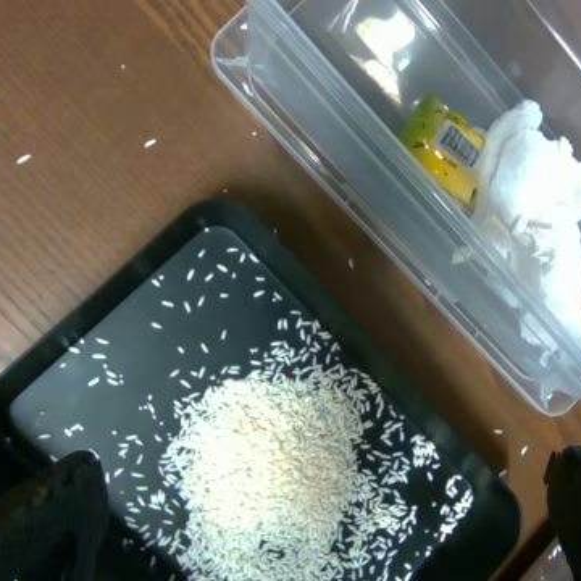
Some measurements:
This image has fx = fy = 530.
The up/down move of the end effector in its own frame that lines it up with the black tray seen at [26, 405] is 11 centimeters down.
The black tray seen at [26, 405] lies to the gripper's left.
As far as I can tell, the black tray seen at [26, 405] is 28 centimeters from the camera.
